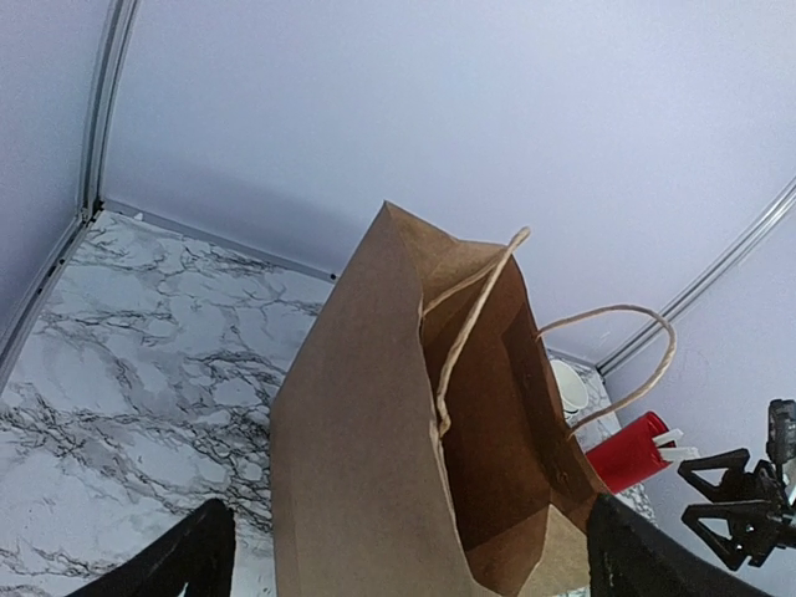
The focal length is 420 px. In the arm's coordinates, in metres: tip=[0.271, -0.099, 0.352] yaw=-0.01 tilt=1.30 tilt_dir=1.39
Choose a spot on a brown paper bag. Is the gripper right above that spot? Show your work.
Brown paper bag: at (432, 473)
Spot straight below the gripper: below the picture
Error right in the picture ~ 0.047 m
Error up in the picture ~ 0.046 m
Picture right, in the arm's axes = (cos(yaw), sin(yaw)) = (cos(-0.01), sin(-0.01)) = (1.000, -0.010)
Picture up, in the arm's axes = (-sin(yaw), cos(yaw)) = (0.010, 1.000)
Move = error right * picture right + error up * picture up = 0.047 * (1.000, -0.010) + 0.046 * (0.010, 1.000) = (0.047, 0.046) m
Goal = tip + move = (0.271, -0.099) + (0.047, 0.046) = (0.318, -0.053) m
Length of the move = sqrt(0.047**2 + 0.046**2) = 0.066 m
Lined up (within 0.02 m)? 0.066 >= 0.02, so no
